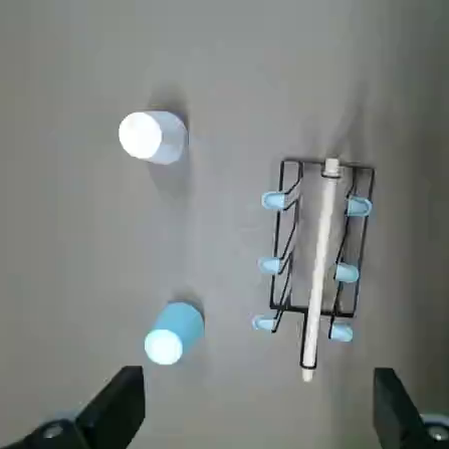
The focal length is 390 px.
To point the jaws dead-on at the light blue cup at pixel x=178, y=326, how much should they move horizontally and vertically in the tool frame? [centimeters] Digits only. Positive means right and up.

[-14.6, -11.4]

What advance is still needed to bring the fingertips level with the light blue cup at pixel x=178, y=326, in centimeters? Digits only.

38.4

